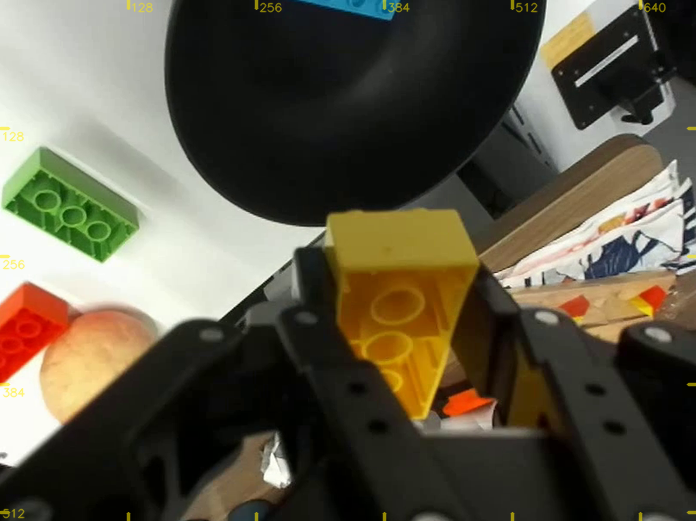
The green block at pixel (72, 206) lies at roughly 31 centimeters from the camera.
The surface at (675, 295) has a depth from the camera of 78 centimeters.
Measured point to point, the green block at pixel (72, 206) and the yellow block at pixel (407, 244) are 22 centimeters apart.
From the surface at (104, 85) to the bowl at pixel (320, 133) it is 12 centimeters.
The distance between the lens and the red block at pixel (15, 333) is 35 centimeters.
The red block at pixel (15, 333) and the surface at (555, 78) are 88 centimeters apart.
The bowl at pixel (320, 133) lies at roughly 35 centimeters from the camera.
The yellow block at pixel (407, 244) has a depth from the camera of 15 centimeters.
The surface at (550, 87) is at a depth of 101 centimeters.
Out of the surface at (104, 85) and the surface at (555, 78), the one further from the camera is the surface at (555, 78).
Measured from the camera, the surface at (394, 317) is 16 centimeters away.
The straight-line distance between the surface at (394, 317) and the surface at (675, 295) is 72 centimeters.
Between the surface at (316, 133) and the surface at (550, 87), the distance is 76 centimeters.
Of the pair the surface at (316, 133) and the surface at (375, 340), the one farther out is the surface at (316, 133).
